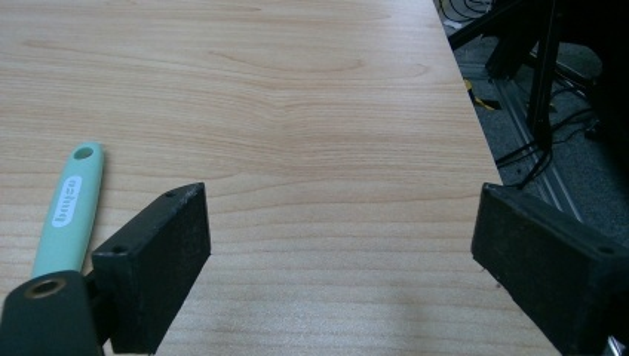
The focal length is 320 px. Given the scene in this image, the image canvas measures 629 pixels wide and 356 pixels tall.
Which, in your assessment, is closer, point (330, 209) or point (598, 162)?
point (330, 209)

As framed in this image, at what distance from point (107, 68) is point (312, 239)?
6.41 inches

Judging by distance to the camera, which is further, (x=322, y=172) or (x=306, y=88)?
(x=306, y=88)

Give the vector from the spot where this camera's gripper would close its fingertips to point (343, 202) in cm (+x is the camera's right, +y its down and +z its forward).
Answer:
(0.4, 0.5, 3.2)

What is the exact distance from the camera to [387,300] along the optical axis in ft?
0.393

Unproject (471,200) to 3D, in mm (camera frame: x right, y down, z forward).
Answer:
(72, 11, 148)

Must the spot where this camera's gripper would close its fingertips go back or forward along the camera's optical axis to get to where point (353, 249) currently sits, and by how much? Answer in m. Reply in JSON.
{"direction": "forward", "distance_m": 0.019}

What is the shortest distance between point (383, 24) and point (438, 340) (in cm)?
20.8

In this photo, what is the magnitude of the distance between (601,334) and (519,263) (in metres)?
0.019

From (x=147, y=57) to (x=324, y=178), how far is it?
14.0 centimetres

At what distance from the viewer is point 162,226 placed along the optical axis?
2.69 inches

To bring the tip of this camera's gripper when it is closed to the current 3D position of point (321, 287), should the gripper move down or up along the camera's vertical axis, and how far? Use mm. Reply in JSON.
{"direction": "down", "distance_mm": 35}

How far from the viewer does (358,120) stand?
175 mm

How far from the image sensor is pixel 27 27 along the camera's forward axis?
211 mm

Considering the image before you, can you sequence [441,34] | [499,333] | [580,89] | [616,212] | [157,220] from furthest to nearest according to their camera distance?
[580,89]
[616,212]
[441,34]
[499,333]
[157,220]

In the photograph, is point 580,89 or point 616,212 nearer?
point 616,212

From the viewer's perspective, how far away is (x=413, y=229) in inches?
5.43

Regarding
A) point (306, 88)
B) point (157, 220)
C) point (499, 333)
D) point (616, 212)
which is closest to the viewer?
point (157, 220)

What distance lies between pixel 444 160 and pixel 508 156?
0.946 meters

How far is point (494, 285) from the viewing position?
0.409ft

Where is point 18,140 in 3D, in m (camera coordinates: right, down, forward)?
(-0.145, -0.018, 0.157)

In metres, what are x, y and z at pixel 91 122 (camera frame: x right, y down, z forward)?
(-0.115, -0.029, 0.165)

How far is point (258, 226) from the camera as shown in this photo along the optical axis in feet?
0.444

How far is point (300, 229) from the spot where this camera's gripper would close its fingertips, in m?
0.031

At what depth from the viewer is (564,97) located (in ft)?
3.664

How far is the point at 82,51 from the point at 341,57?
163 mm

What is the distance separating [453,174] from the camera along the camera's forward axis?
156 mm
